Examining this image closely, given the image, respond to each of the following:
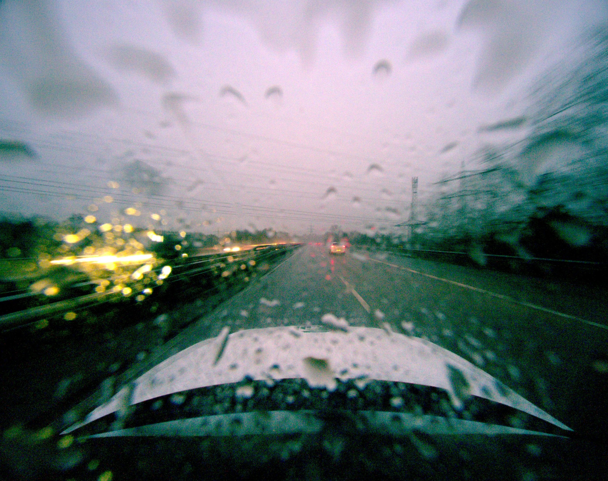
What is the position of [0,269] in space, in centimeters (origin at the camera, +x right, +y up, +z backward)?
(-1991, -192, -1469)

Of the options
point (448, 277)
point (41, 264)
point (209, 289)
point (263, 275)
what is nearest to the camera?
point (209, 289)

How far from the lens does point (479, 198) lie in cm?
2118

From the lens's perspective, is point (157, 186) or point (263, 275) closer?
point (157, 186)

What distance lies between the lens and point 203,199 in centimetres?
531

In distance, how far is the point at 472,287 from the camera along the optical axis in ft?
23.7

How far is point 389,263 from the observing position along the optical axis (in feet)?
50.5

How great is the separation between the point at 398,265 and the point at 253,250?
11214 millimetres

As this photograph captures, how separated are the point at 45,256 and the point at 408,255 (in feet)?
100

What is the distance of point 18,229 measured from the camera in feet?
61.0

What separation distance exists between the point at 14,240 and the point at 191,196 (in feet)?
82.5

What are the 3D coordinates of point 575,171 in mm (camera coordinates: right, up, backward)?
(17180, 4287, -14608)

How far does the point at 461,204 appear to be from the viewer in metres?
25.1

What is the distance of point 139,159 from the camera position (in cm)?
387

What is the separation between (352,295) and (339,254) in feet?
61.2

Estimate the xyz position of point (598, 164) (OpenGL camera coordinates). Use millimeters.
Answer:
(14519, 3693, -11360)

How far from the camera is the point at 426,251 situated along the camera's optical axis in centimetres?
1907

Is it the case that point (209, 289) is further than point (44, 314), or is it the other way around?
point (209, 289)

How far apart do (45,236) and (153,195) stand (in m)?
22.7

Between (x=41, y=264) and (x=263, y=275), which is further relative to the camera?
(x=41, y=264)

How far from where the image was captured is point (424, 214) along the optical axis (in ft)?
89.6

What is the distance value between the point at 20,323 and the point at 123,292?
199 cm

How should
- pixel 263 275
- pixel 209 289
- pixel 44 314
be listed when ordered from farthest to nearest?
pixel 263 275, pixel 209 289, pixel 44 314
